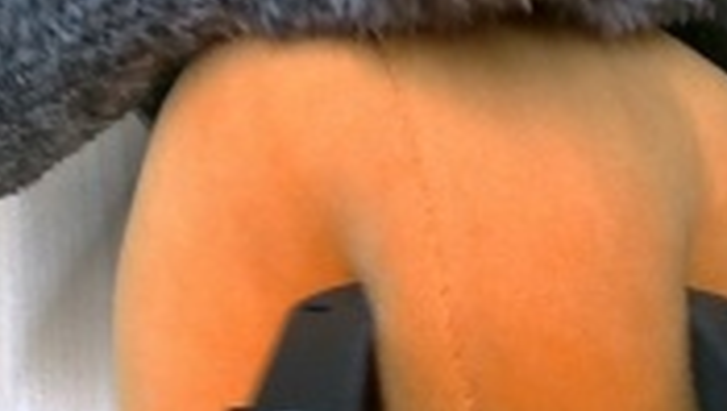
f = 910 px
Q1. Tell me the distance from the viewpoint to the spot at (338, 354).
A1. 8.1 centimeters

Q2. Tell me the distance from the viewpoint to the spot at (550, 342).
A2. 8.2 centimeters

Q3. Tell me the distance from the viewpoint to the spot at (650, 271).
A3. 8.6 centimeters

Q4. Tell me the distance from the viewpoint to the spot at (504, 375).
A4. 8.2 centimeters

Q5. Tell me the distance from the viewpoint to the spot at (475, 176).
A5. 10.5 centimeters

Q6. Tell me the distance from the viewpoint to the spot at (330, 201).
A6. 9.5 centimeters

